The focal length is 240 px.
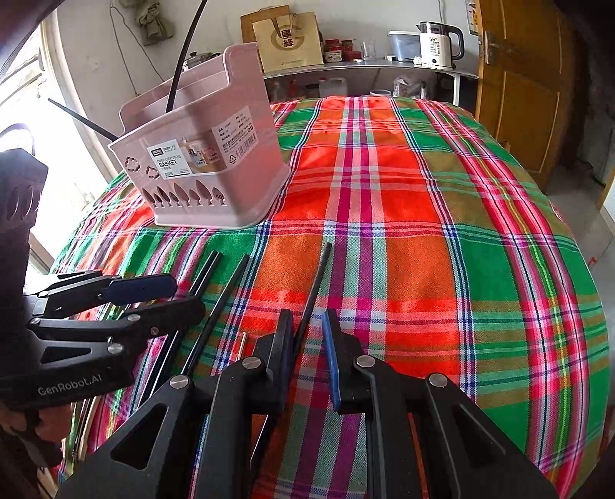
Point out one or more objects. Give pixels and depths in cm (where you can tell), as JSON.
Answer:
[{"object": "kettle", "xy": [438, 42]}, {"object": "wooden door", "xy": [527, 85]}, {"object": "plaid cloth", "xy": [423, 230], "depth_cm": 14.9}, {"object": "single black chopstick", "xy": [317, 280], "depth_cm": 14.4}, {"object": "paper bag", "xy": [288, 38]}]

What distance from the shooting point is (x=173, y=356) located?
12.8cm

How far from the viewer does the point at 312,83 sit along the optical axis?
110.1cm

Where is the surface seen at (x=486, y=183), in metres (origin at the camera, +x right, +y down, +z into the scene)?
(0.176, -0.072, 0.171)

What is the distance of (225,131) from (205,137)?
14 millimetres

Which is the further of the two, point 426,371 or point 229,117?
point 229,117

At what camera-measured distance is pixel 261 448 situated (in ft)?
0.29

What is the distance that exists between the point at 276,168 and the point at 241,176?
0.06m

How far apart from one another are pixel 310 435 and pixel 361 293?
0.08 m

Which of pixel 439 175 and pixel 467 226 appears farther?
pixel 439 175

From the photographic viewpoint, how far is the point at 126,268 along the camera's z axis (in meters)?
0.19

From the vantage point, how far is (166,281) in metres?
0.15

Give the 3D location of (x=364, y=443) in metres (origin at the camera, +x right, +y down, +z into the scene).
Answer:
(0.027, 0.087, 0.083)

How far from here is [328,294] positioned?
0.14m

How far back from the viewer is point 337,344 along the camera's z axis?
3.55 inches

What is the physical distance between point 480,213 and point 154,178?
0.28 meters

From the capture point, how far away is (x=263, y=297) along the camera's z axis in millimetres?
145

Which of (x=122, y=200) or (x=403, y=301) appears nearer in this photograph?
(x=403, y=301)
